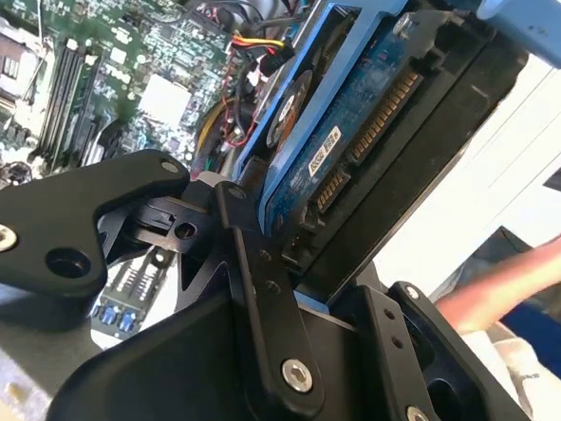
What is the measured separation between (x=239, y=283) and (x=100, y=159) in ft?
1.17

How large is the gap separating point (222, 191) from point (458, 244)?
20.74 inches

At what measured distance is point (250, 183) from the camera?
0.481 feet

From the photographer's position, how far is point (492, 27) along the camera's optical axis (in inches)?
3.08

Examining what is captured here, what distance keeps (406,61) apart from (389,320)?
64 mm

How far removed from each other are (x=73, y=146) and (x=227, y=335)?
44.8 centimetres

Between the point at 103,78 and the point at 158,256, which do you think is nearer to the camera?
the point at 103,78

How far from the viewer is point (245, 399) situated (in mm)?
65

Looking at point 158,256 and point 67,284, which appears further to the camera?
point 158,256

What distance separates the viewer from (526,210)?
0.54m

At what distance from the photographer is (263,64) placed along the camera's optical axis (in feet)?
0.78

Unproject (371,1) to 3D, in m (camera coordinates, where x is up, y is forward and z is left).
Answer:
(0.064, 0.114, -0.028)

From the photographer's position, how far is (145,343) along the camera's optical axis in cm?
6.5

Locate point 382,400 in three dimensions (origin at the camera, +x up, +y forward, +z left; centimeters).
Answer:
(-3.7, 7.4, -2.0)

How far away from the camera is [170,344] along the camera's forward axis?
0.220 feet

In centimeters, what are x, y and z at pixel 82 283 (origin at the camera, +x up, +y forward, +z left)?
(-1.3, 6.4, 3.4)

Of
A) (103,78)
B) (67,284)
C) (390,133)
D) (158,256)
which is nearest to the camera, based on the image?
(67,284)

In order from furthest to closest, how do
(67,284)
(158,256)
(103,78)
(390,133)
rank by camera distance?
(158,256) > (103,78) > (390,133) > (67,284)

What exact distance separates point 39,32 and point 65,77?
0.05m

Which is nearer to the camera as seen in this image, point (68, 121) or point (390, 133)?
point (390, 133)

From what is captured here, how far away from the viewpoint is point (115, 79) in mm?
403

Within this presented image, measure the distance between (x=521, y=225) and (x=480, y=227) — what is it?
0.08m

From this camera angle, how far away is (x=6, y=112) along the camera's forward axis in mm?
420
